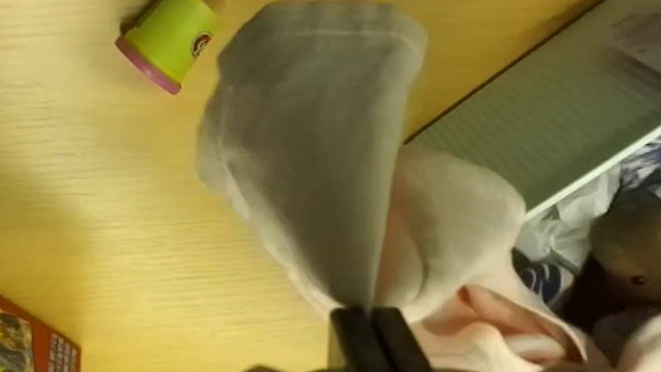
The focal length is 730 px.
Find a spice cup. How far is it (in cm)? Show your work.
Position in the image: (173, 35)
Opposite edges: (139, 70), (205, 0)
Apparent size = √((205 - 139)² + (70 - 0)²) = 96 px
True size ≈ 5.9 cm
Depth = focal length × true size / apparent size = 730 × 5.9 / 96 = 44.9 cm
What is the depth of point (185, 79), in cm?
50.1
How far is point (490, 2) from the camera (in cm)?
49.8
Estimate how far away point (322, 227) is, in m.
0.18
